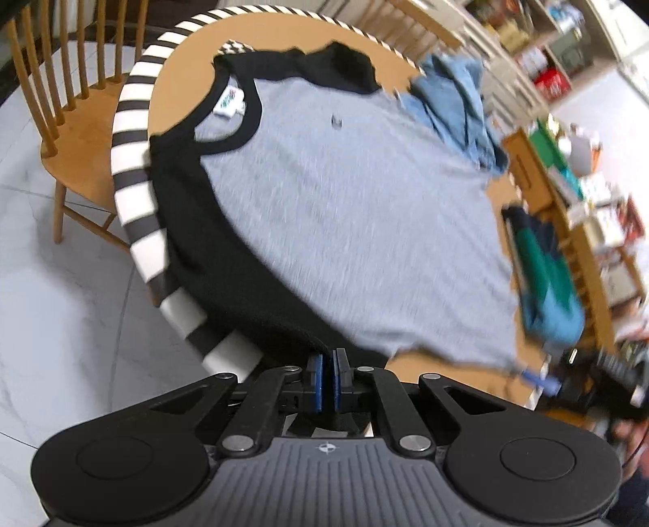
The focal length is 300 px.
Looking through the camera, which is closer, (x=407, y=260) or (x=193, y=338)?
(x=193, y=338)

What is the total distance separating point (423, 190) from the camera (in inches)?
14.83

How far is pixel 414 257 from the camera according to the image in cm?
31.5

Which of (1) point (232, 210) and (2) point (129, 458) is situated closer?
(2) point (129, 458)

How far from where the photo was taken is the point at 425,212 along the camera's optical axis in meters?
0.360

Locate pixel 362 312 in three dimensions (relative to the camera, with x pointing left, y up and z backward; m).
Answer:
(-0.025, -0.026, -0.249)

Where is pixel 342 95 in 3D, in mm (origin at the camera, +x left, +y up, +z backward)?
(-15, 259, -366)

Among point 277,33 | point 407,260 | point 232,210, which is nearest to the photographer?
point 232,210

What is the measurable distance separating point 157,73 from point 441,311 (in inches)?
15.88

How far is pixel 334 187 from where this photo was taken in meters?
0.289

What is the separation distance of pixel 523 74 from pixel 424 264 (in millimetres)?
1629

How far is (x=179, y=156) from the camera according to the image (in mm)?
202

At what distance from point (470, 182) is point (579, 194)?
0.825m

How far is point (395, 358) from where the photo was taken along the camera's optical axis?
0.860 ft

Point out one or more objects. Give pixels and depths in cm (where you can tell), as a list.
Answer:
- round table (450,365): 29.9 cm
- wooden chair (69,134)

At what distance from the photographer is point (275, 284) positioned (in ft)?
0.718

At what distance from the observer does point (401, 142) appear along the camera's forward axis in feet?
1.291

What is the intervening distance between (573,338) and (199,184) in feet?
2.203
